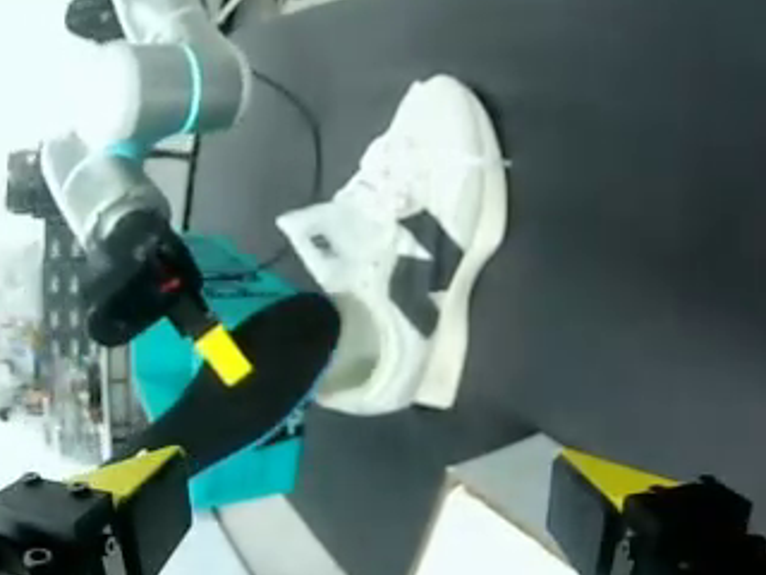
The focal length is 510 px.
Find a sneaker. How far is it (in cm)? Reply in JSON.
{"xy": [405, 243], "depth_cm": 37.8}
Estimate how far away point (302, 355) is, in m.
0.368
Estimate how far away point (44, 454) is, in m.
3.032
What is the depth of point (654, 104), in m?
0.287
